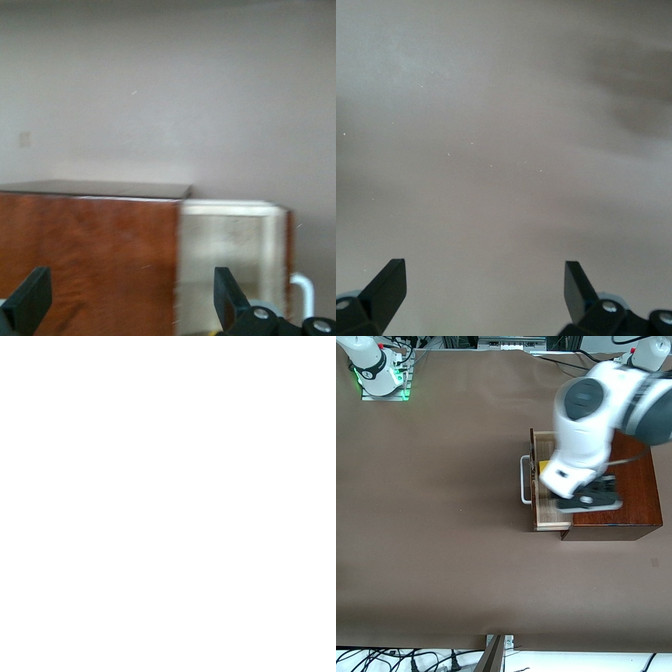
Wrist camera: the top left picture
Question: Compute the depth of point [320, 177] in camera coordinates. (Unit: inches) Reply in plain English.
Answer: The distance between the lens and point [320, 177] is 17.8 in.

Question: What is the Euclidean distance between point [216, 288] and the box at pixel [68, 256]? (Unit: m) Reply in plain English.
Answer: The vector from point [216, 288] to the box at pixel [68, 256] has a length of 0.196 m.

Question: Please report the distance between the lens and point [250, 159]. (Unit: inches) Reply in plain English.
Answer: Point [250, 159] lies at roughly 18.3 in from the camera.

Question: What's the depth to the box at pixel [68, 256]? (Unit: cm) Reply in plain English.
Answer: The distance from the camera to the box at pixel [68, 256] is 28.6 cm.

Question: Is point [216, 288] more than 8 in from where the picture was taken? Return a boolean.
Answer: false

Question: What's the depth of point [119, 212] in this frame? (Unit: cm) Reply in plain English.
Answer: Point [119, 212] is at a depth of 27.9 cm.

